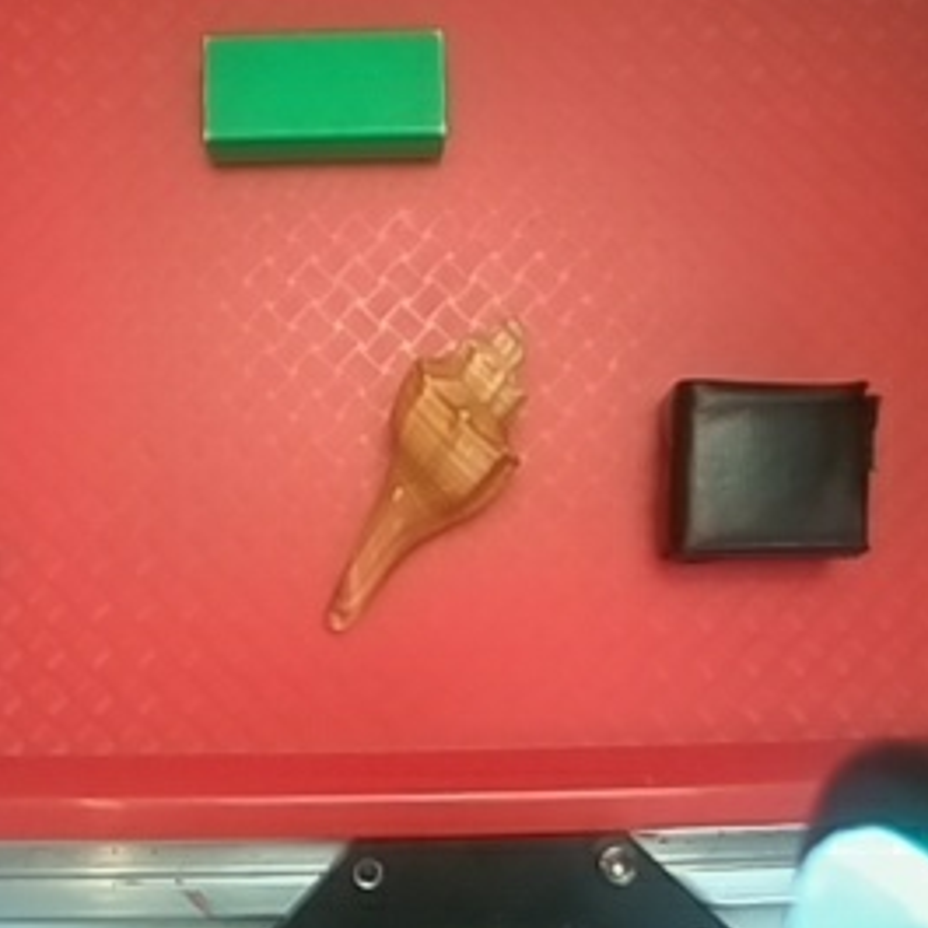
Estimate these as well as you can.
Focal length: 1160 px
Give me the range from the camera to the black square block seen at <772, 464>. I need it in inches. Approximately 11.1 in.
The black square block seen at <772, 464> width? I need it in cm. Maybe 5.0 cm.
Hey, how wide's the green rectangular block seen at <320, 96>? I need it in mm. roughly 33 mm
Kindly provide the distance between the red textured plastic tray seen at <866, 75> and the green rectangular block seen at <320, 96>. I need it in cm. They're about 14.5 cm apart.
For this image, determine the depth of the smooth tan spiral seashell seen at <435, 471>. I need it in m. It's 0.270 m away.
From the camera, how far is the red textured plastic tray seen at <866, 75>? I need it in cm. I'd estimate 30.2 cm.
